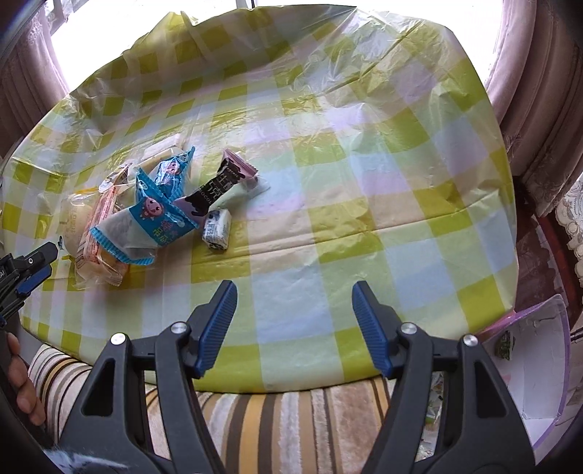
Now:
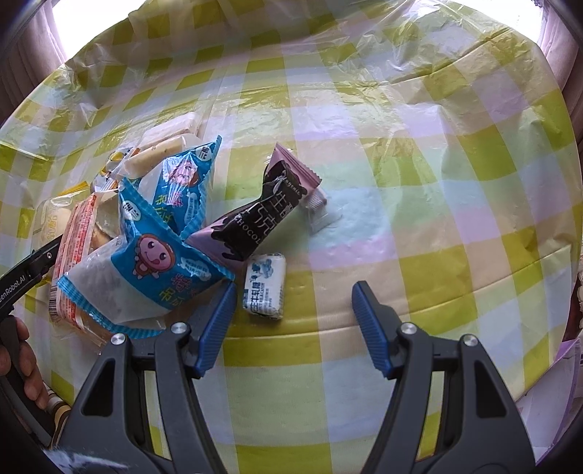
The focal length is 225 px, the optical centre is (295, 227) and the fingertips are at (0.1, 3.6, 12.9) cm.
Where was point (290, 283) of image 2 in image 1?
[233, 228]
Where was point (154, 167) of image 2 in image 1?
[154, 167]
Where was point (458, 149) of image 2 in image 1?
[374, 133]
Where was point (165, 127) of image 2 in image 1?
[160, 144]
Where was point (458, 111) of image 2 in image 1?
[378, 104]
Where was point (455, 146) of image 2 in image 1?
[371, 131]
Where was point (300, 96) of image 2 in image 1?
[255, 114]
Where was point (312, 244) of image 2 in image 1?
[248, 204]
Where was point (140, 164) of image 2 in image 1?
[145, 167]
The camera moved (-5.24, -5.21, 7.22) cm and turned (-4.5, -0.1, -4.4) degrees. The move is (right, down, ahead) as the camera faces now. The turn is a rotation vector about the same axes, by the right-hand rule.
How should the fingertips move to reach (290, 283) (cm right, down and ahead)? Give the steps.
Same point in image 1: (233, 228)
Lens distortion: small
Without the rotation = (233, 228) rotated by (4.5, 0.1, 4.4) degrees = (234, 206)
Parallax in y = 206 − 283 = -77 px
Pixels from centre = 206 − 227 = -21 px
Depth = (focal length × move down − pixels from centre × move ahead) / parallax = (225 × (-5.21) − (-21) × 7.22) / (-77) = (-1172.25 − (-151.62)) / (-77) = -1020.63 / (-77) = 13.3 cm
Right of the camera = (x − centre x) × depth / focal length = (290 − 295) × 13.3 / 225 = -0.3 cm
Down from the camera = (y − centre y) × depth / focal length = (283 − 227) × 13.3 / 225 = 3.3 cm
Offset = (right, down, depth) − fingertips = (-0.3, 3.3, 13.3) − (0.1, 3.6, 12.9) = (-0.4, -0.3, 0.4) cm
Between the fingers? yes
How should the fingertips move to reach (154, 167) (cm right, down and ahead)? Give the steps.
Same point in image 1: (154, 167)
Lens distortion: too large to triangulate
Depth by eye ≈ 14.5 cm
Right of the camera ≈ -10.9 cm
Down from the camera ≈ -4.6 cm
Offset = (right, down, depth) − fingertips = (-10.9, -4.6, 14.5) − (0.1, 3.6, 12.9) = (-11.0, -8.2, 1.6) cm
Between the fingers? no
